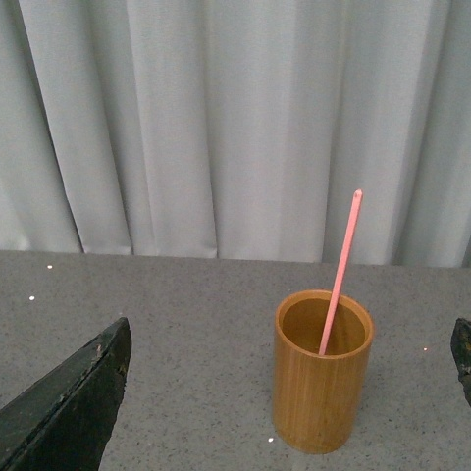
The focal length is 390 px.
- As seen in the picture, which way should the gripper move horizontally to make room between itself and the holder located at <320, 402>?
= left
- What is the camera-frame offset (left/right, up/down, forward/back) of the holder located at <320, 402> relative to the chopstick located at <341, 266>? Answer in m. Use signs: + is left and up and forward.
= (+0.022, -0.111, -0.021)
